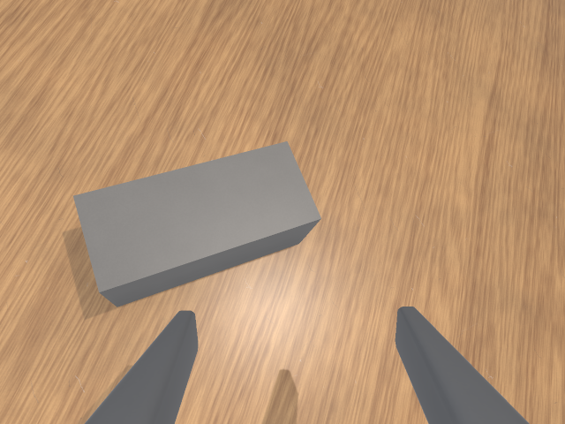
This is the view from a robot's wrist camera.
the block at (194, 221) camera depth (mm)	188
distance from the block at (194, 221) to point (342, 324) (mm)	106
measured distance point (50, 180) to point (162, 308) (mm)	97
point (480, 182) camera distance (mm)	290
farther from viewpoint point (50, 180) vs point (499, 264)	point (499, 264)
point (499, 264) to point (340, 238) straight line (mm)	112
